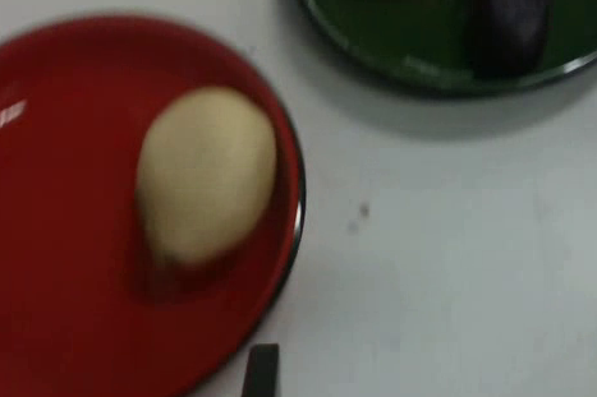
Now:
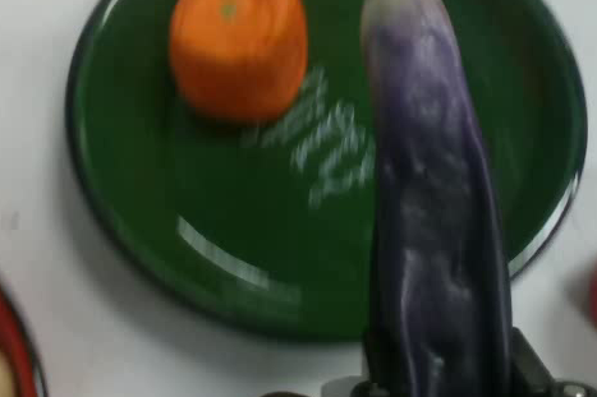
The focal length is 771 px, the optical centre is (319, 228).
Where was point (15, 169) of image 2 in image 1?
[245, 21]
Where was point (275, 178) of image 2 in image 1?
[431, 7]
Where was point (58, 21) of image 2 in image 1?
out of view
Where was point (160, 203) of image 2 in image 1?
[350, 29]
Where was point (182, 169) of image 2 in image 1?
[362, 8]
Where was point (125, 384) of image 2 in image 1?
[338, 148]
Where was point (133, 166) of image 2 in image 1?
[329, 5]
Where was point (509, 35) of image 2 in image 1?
out of view
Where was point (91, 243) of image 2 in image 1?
[303, 63]
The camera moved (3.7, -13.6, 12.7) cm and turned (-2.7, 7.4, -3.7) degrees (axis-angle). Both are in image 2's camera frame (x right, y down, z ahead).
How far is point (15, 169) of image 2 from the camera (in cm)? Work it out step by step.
Same point in image 1: (245, 21)
Lens distortion: small
Corrected for the turn = (245, 21) rotated by (2.7, -7.4, 3.7) degrees = (156, -31)
Disparity in y = -31 - 169 = -200 px
Pixels from centre = -31 - 228 = -259 px
Depth = (focal length * move down - pixels from centre * move ahead) / disparity = (771 * (-13.6) - (-259) * 12.7) / (-200) = (-10485.6 - (-3289.3)) / (-200) = -7196.3 / (-200) = 36.0 cm
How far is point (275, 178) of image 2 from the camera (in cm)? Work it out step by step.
Same point in image 1: (431, 7)
Lens distortion: small
Corrected for the turn = (431, 7) rotated by (2.7, -7.4, 3.7) degrees = (347, -26)
Disparity in y = -26 - 178 = -204 px
Pixels from centre = -26 - 228 = -254 px
Depth = (focal length * move down - pixels from centre * move ahead) / disparity = (771 * (-13.6) - (-254) * 12.7) / (-204) = (-10485.6 - (-3225.8)) / (-204) = -7259.8 / (-204) = 35.6 cm
